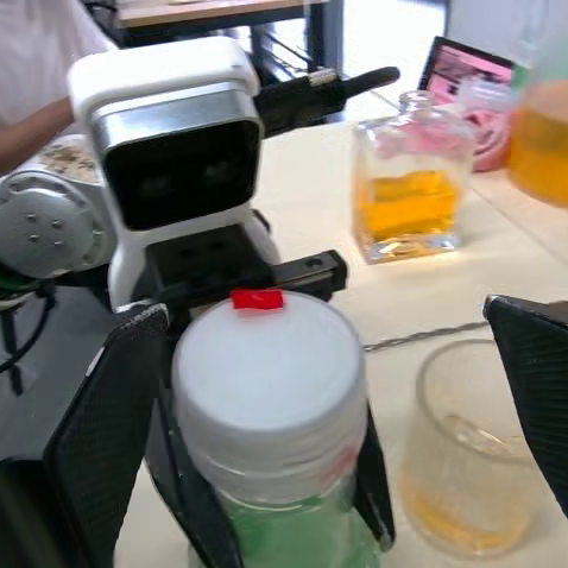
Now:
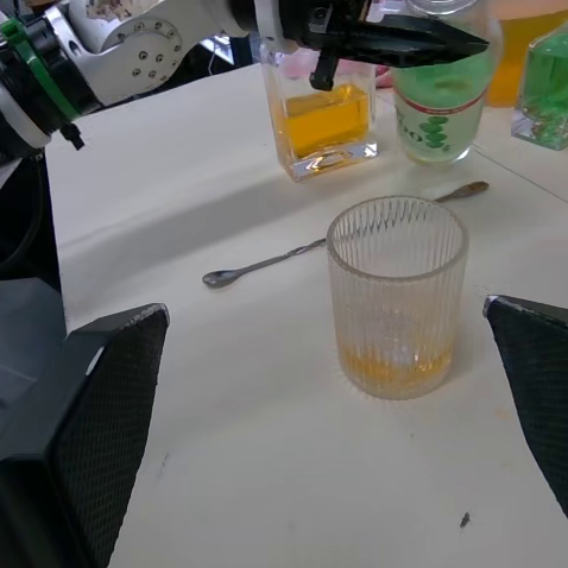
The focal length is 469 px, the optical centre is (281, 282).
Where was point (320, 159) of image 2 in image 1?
[396, 245]
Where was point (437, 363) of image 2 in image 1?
[515, 530]
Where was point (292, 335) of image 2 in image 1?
hidden
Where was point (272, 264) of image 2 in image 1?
hidden
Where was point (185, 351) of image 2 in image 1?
hidden
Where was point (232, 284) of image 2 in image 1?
hidden
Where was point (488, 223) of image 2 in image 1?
out of view
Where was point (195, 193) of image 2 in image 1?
hidden
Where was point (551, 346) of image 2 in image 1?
on the gripper
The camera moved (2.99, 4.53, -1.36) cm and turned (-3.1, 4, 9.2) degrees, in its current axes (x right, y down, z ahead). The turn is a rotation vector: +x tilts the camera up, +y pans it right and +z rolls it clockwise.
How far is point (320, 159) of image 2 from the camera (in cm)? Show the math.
Match in image 1: (396, 245)
Lens distortion: small
Without the rotation = (396, 245) rotated by (3.1, -4, -9.2) degrees = (353, 205)
Parallax in y = 205 - 159 = 46 px
Pixels from centre = 205 - 282 = -77 px
Depth = (focal length × move down - pixels from centre × move ahead) / parallax = (469 × 4.53 - (-77) × (-1.36)) / 46 = (2124.57 - 104.72) / 46 = 2019.85 / 46 = 43.9 cm
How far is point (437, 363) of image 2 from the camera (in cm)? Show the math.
Match in image 1: (515, 530)
Lens distortion: small
Without the rotation = (515, 530) rotated by (3.1, -4, -9.2) degrees = (503, 456)
Parallax in y = 456 - 363 = 93 px
Pixels from centre = 456 - 282 = 174 px
Depth = (focal length × move down - pixels from centre × move ahead) / parallax = (469 × 4.53 - 174 × (-1.36)) / 93 = (2124.57 - (-236.64)) / 93 = 2361.21 / 93 = 25.4 cm
